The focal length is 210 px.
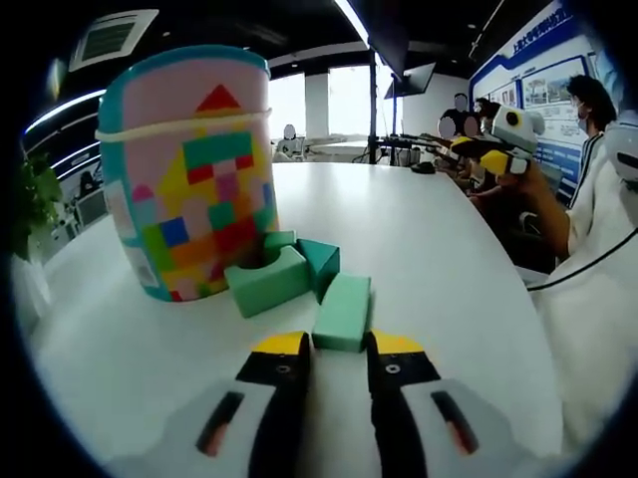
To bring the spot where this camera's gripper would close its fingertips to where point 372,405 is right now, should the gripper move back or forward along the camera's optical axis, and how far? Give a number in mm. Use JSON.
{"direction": "back", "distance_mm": 41}

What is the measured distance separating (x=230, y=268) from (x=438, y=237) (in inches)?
9.20

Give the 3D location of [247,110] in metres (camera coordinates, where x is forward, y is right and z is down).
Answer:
(0.131, -0.067, -0.104)

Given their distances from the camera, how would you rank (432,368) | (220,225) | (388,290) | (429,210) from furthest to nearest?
1. (429,210)
2. (388,290)
3. (220,225)
4. (432,368)

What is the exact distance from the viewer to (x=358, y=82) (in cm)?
368.6

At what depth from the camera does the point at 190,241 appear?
13.1cm

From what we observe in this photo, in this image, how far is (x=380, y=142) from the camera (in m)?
0.851

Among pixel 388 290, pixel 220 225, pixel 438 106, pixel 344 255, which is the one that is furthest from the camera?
pixel 438 106

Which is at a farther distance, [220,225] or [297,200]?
[297,200]

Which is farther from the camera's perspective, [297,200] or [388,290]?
[297,200]

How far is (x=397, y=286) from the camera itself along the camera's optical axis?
0.169 metres

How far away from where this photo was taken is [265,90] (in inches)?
5.89

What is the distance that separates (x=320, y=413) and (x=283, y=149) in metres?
3.525

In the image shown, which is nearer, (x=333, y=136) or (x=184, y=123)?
(x=184, y=123)

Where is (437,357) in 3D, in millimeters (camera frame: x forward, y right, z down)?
(107, 66, 73)

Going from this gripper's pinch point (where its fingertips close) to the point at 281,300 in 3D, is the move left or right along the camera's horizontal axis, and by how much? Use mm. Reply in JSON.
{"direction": "left", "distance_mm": 37}

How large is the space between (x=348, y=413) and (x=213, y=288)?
0.141 m

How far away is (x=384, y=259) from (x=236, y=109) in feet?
0.623

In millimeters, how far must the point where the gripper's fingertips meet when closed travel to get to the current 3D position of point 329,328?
8

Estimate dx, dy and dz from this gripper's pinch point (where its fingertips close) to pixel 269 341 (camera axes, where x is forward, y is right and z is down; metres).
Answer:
(-0.027, -0.031, 0.001)

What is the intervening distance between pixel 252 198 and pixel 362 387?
16.1cm

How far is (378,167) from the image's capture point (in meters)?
0.690

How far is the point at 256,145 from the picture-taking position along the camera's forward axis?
6.11 inches

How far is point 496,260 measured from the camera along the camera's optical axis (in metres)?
0.192

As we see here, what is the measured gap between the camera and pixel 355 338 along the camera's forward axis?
110 mm

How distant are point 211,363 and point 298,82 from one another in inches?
217.80

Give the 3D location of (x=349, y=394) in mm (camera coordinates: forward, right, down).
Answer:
(92, 9, 83)
